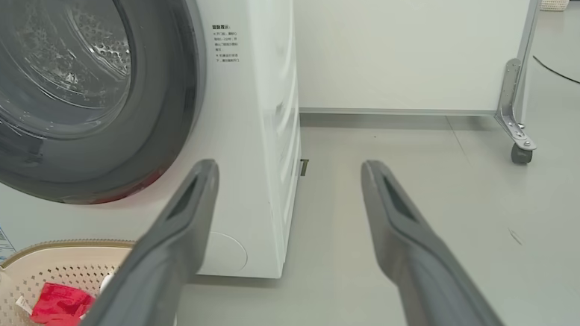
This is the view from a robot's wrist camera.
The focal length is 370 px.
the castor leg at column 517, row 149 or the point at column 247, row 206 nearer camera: the point at column 247, row 206
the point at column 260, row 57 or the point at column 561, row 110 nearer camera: the point at column 260, row 57
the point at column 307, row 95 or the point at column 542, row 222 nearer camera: the point at column 542, row 222
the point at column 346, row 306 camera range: 63.0 cm
